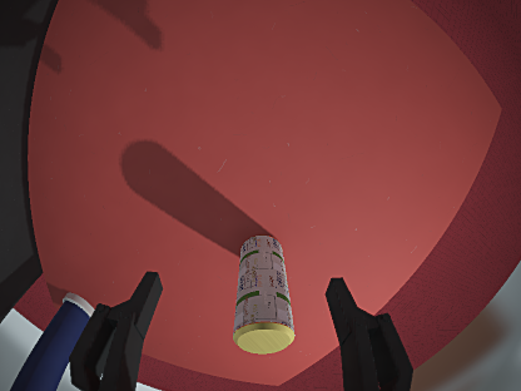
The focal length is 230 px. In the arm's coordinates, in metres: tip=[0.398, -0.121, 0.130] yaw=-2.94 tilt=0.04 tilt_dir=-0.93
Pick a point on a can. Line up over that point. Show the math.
Can: at (262, 298)
Spot straight below the gripper: (249, 186)
Offset right in the picture ≈ 0.015 m
Offset up in the picture ≈ -0.060 m
Picture right, in the arm's axes = (cos(yaw), sin(yaw)) = (cos(-2.94), sin(-2.94)) = (-0.980, -0.200)
Picture up, in the arm's axes = (-sin(yaw), cos(yaw)) = (0.200, -0.980)
Move = offset right * picture right + offset up * picture up = 0.015 * (-0.980, -0.200) + (-0.060) * (0.200, -0.980) = (-0.027, 0.056) m
Target = tip + move = (0.398, -0.121) + (-0.027, 0.056) = (0.371, -0.065) m
Length of the move = sqrt((-0.027)^2 + 0.056^2) = 0.062 m
Lined up to begin with (within 0.02 m)? 0.062 >= 0.02, so no
